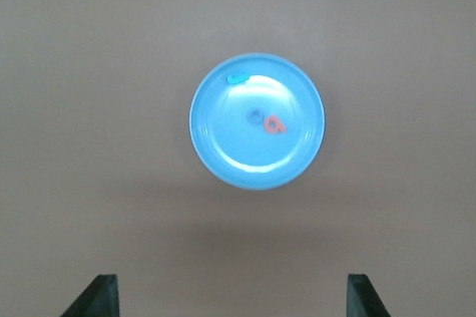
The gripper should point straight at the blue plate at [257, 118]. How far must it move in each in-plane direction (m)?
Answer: right 0.007 m, up 0.050 m
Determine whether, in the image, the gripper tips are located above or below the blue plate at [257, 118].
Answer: below
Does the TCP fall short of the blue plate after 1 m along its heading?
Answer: no
